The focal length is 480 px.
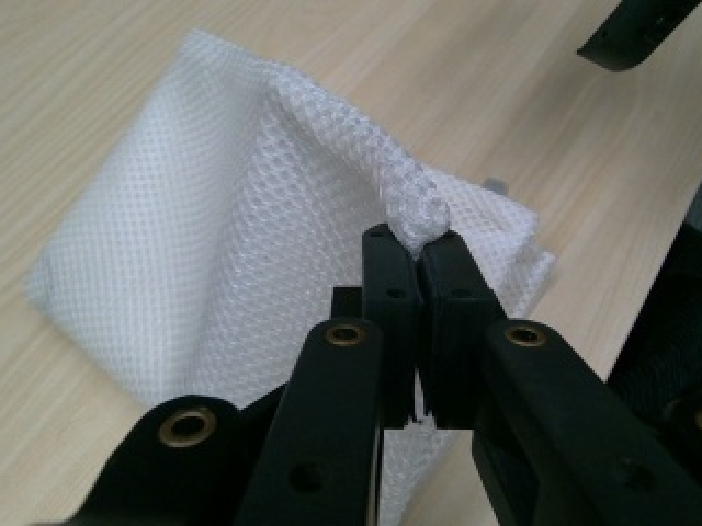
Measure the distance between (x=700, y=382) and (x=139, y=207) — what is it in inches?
10.58

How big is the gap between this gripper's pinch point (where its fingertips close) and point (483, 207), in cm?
12.7

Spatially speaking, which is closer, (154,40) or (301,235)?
(301,235)

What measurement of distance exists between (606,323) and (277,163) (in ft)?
0.537

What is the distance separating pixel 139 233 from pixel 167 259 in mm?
20

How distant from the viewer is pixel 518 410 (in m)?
0.063

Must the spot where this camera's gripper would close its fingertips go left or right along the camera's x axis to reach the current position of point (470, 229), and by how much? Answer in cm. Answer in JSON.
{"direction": "right", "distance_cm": 4.1}

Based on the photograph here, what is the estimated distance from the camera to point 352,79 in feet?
0.940

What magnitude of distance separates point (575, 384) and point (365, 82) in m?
0.255

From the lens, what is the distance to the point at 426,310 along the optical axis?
90 millimetres

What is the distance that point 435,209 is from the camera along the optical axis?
0.109 meters

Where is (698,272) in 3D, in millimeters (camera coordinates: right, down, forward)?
(172, 5, 225)

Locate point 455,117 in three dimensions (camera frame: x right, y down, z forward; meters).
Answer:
(0.059, -0.083, 0.268)

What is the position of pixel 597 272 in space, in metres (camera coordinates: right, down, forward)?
(0.118, 0.005, 0.220)

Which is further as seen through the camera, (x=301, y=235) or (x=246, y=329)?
(x=246, y=329)

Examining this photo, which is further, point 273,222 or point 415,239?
point 273,222

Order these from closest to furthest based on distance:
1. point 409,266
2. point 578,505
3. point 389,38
point 578,505, point 409,266, point 389,38

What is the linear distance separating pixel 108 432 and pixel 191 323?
6.1 cm

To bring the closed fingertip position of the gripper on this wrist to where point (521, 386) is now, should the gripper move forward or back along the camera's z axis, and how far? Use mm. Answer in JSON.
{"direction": "back", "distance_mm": 48}

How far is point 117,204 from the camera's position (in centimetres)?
22.2

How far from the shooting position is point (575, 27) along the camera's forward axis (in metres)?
0.292

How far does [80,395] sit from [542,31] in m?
0.326

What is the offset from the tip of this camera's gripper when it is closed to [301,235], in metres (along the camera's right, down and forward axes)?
(-0.030, -0.010, 0.035)

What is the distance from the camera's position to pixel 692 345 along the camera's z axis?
21.0 cm

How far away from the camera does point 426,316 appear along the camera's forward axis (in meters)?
0.089

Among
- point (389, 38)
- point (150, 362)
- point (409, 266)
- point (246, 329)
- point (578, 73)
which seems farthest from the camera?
point (389, 38)

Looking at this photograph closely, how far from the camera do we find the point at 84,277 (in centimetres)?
21.9
